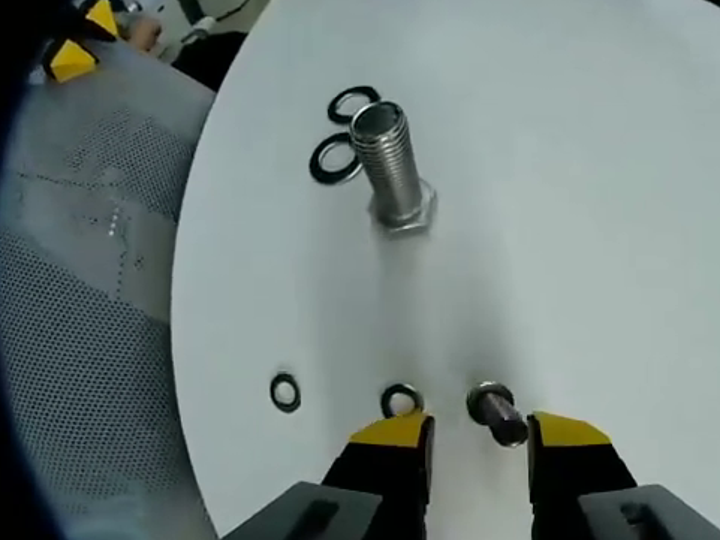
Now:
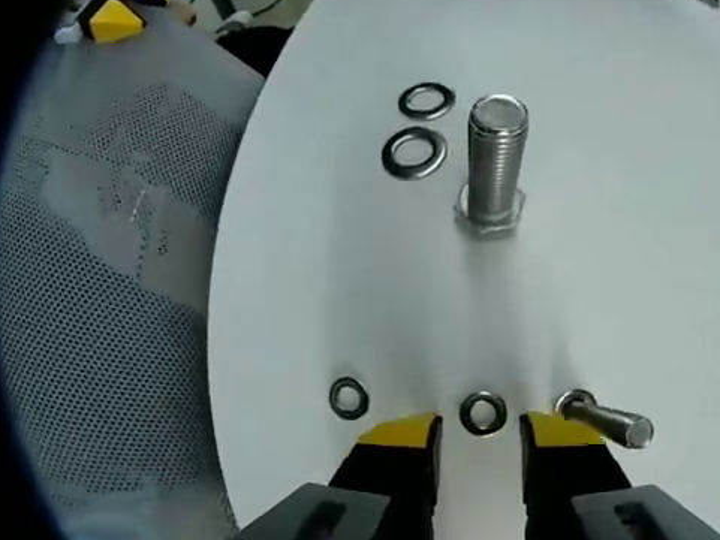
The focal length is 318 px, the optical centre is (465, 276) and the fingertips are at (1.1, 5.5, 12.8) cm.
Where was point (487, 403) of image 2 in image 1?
[405, 395]
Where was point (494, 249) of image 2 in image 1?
[405, 247]
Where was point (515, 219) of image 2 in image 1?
[426, 217]
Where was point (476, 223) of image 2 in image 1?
[387, 223]
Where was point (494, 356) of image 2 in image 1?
[413, 351]
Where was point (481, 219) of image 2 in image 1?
[391, 219]
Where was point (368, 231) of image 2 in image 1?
[296, 237]
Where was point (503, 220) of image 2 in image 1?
[411, 219]
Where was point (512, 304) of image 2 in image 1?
[428, 300]
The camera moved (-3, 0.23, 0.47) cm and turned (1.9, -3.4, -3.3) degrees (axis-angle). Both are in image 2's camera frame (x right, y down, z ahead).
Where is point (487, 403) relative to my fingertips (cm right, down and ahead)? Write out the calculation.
In image 1: (405, 395)
Lens distortion: too large to triangulate
Estimated depth ≈ 12.7 cm
Right of the camera ≈ 0.9 cm
Down from the camera ≈ 5.4 cm
From the fingertips = (right, down, depth) - fingertips = (0.9, 5.4, 12.7) - (1.1, 5.5, 12.8) = (-0.2, -0.1, -0.1) cm
Between the fingers? yes
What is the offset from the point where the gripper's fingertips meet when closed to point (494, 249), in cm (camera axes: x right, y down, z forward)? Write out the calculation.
In image 1: (405, 247)
Lens distortion: small
Corrected for the turn = (405, 247) rotated by (-1.9, 3.4, 3.3) degrees = (426, 255)
Parallax in x = 426 - 494 = -68 px
Pixels from centre = 426 - 465 = -39 px
Depth = (focal length · move right - pixels from centre · move ahead) / parallax = (318 · (-3) - (-39) · 0.47) / (-68) = (-954 - (-18.33)) / (-68) = -935.67 / (-68) = 13.8 cm
Right of the camera = (x - centre x) · depth / focal length = (494 - 465) · 13.8 / 318 = 1.3 cm
Down from the camera = (y - centre y) · depth / focal length = (249 - 276) · 13.8 / 318 = -1.2 cm
From the fingertips = (right, down, depth) - fingertips = (1.3, -1.2, 13.8) - (1.1, 5.5, 12.8) = (0.2, -6.7, 1.0) cm
Between the fingers? no
